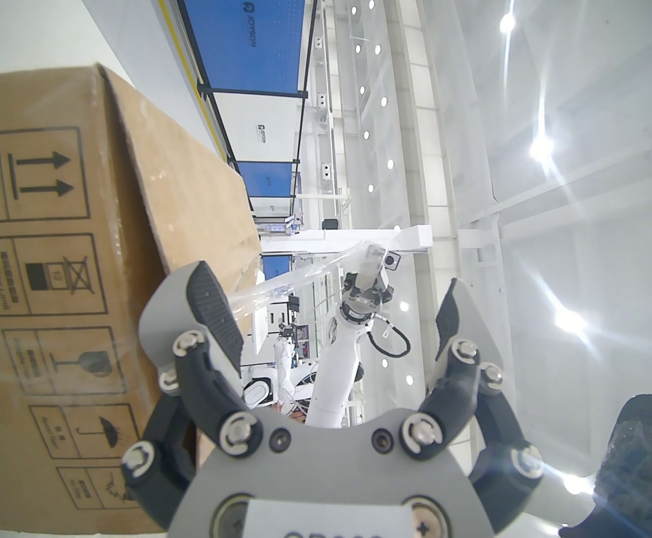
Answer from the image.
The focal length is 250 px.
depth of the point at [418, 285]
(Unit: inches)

212.6 in.

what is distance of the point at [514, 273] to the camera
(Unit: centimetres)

383.5 cm.

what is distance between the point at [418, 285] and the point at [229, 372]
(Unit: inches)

223.2 in.

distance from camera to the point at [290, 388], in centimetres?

168.3 cm.

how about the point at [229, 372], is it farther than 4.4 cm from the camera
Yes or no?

Yes.

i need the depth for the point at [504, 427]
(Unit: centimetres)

6.8 cm.

